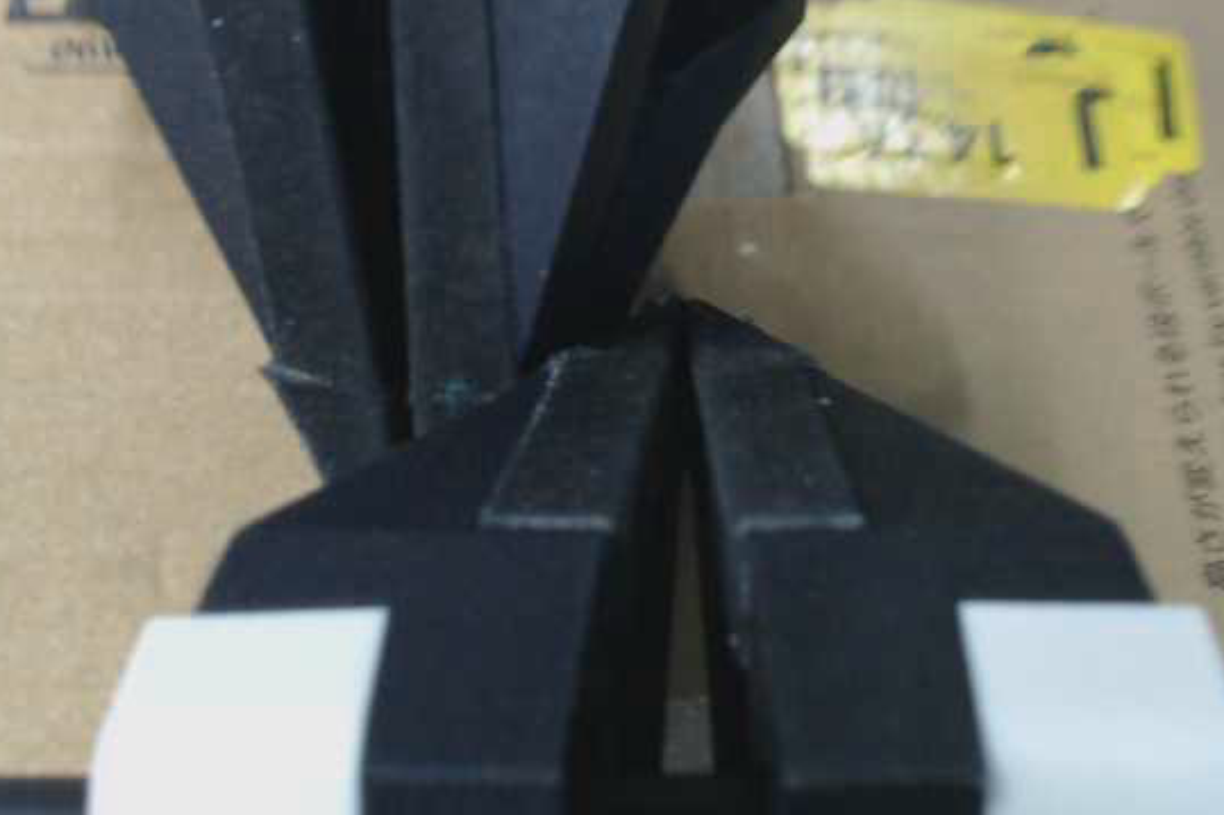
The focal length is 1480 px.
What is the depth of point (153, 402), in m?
0.17
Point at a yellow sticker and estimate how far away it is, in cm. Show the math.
Position in the image: (986, 114)
Endpoints: (776, 83), (1195, 115)
Span in the image = sqrt((1195 - 776)^2 + (115 - 83)^2) = 420 px
Physical span ≈ 6.0 cm
Distance = focal length * physical span / span in the image = 1480 * 6.0 / 420 = 21.1 cm
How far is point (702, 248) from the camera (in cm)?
18.8
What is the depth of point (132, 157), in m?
0.19
